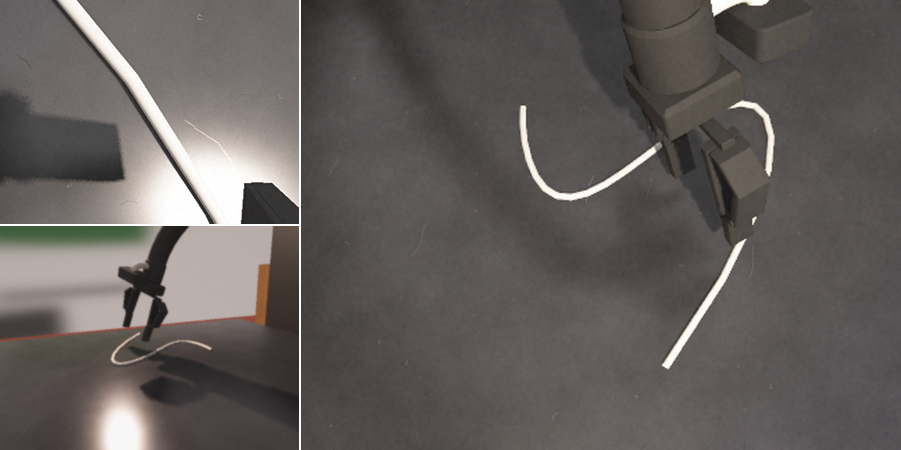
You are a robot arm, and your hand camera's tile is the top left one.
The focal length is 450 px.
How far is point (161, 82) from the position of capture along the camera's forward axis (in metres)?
0.183

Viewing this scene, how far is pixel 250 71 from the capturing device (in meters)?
0.198

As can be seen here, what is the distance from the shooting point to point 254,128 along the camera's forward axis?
0.199 meters

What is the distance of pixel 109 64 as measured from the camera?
0.172 meters

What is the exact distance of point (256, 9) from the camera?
200 millimetres

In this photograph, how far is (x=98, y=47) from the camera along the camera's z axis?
16.8 centimetres

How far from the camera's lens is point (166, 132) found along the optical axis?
17.7 centimetres

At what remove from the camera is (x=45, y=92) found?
0.543ft

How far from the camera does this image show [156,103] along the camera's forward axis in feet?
0.597
